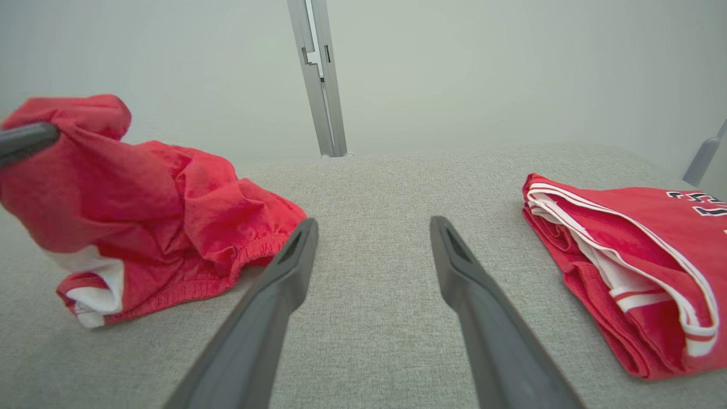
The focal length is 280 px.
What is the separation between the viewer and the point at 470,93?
0.66 m

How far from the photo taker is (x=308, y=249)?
0.10 metres

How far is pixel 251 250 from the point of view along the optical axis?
0.728 feet

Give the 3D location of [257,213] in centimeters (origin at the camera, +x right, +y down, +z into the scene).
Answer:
(-9.1, 0.9, 24.4)

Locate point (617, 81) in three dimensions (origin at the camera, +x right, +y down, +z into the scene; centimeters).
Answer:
(58.1, -27.9, 61.1)

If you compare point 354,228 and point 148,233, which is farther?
point 354,228

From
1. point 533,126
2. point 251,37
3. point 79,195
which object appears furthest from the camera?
point 533,126

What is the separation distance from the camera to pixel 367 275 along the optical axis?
23.8cm

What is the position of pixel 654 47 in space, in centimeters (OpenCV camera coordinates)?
(63.1, -33.9, 56.6)

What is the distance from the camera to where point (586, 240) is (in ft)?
0.69

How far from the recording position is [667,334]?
159mm

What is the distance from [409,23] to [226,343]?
0.68 m

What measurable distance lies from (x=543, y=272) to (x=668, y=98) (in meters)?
0.76

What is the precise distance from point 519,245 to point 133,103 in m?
0.94

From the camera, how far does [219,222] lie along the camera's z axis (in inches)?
8.75

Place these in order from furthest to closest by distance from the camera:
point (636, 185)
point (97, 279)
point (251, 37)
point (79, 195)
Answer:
point (251, 37)
point (636, 185)
point (97, 279)
point (79, 195)

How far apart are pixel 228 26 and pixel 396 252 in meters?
0.65

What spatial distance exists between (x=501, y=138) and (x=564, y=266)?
570mm

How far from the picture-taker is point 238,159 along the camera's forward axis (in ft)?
2.60

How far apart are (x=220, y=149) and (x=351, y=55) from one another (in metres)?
0.44

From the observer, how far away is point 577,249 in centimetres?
22.5

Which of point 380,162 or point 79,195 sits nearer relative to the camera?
point 79,195

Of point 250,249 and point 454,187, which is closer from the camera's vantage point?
point 250,249
